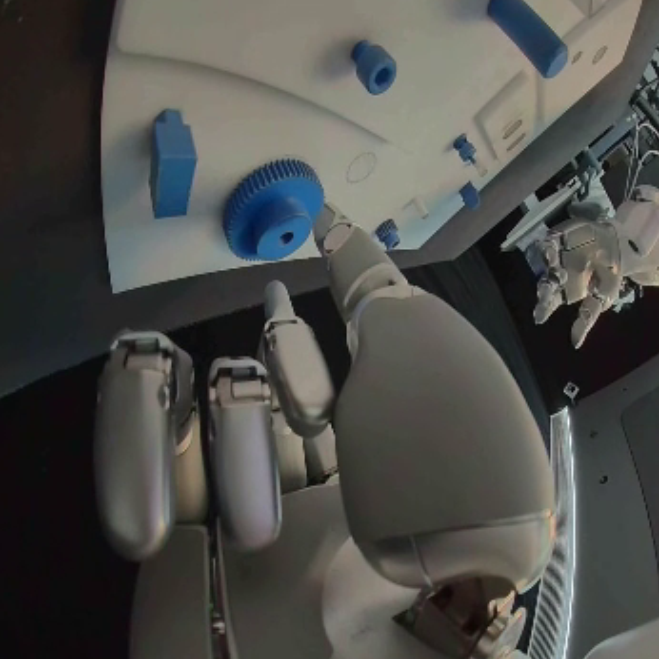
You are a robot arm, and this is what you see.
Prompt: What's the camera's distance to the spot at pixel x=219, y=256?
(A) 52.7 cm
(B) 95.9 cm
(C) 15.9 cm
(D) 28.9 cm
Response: C

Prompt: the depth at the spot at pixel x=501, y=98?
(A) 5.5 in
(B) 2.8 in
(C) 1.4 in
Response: A

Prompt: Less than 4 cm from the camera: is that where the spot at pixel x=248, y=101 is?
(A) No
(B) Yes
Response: A

